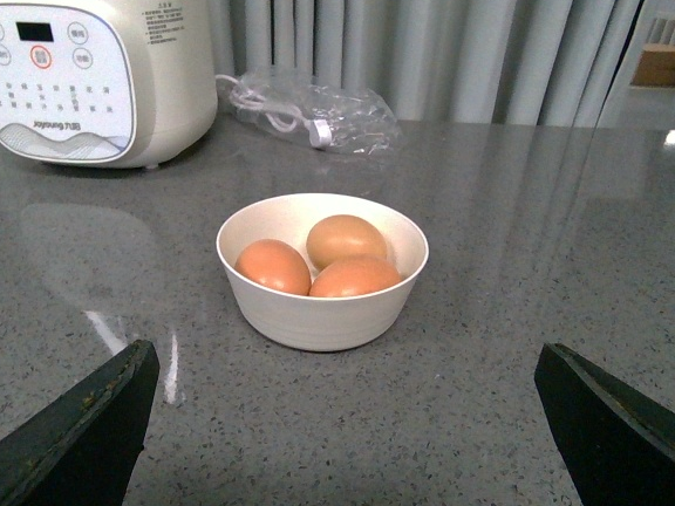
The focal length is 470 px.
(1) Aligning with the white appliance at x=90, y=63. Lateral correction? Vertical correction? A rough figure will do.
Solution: left by 187 millimetres and up by 11 millimetres
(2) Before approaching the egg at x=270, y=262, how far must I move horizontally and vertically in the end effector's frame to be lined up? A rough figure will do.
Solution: left by 25 millimetres and down by 64 millimetres
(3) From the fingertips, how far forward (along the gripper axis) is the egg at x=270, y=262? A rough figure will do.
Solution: 142 millimetres
